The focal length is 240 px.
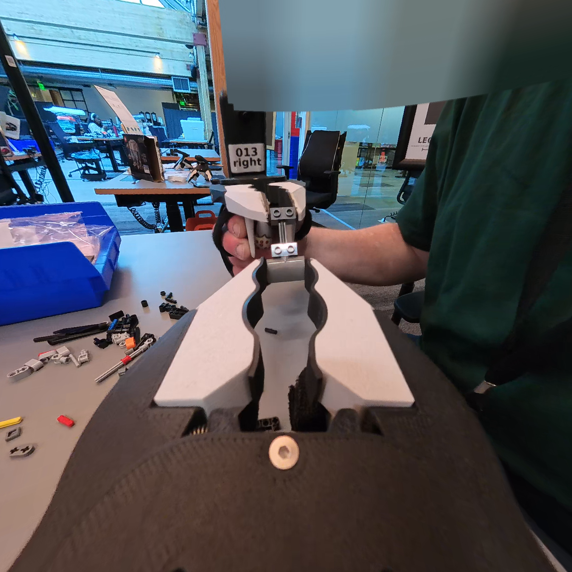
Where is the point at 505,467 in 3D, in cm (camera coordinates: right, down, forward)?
(20.0, 16.5, 21.9)

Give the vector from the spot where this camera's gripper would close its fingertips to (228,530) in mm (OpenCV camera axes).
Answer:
(-10, 56, -112)

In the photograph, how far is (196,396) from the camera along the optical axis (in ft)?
0.21

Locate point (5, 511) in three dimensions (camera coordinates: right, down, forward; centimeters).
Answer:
(-18.4, 14.8, 15.7)

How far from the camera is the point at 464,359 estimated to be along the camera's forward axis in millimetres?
255

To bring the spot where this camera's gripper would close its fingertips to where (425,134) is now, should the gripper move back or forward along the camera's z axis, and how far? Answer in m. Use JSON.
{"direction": "forward", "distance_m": 0.390}

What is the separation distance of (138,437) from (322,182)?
2608mm

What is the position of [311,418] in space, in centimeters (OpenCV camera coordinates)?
(2.2, 11.3, 20.5)

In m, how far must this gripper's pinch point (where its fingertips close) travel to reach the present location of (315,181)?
2.55

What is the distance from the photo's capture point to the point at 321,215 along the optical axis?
3.44 metres

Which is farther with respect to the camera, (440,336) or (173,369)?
(440,336)

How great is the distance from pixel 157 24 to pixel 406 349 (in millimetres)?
7703

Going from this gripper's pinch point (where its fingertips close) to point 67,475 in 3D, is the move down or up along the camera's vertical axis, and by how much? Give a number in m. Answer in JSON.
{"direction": "down", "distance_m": 0.054}

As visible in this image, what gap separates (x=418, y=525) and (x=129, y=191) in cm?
173.4

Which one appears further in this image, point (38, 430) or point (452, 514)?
point (38, 430)

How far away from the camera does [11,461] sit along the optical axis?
0.594ft

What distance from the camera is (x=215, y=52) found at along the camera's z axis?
2.88 m

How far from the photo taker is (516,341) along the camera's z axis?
0.20m

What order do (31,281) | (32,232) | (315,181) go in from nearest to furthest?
1. (31,281)
2. (32,232)
3. (315,181)

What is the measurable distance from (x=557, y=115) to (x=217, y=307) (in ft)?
0.85

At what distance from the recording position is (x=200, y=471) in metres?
0.05

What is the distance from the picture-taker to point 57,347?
0.28 m

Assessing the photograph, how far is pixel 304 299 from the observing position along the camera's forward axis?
375 mm

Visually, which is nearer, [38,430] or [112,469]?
[112,469]

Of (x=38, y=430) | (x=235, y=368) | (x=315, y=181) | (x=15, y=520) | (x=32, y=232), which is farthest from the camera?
(x=315, y=181)

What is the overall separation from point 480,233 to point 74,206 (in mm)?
596

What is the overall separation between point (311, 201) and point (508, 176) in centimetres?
218.3
